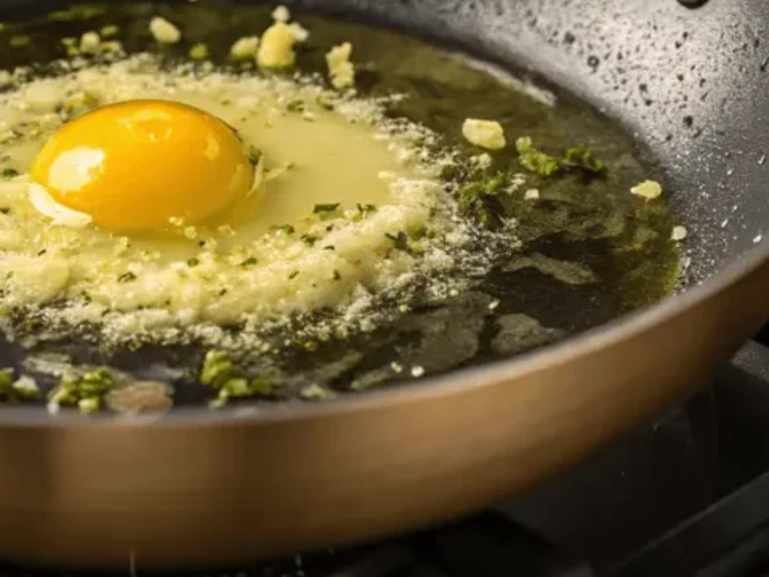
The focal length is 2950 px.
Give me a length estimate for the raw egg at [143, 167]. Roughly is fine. Measured along its longest side, the raw egg at [143, 167] is about 4 centimetres.
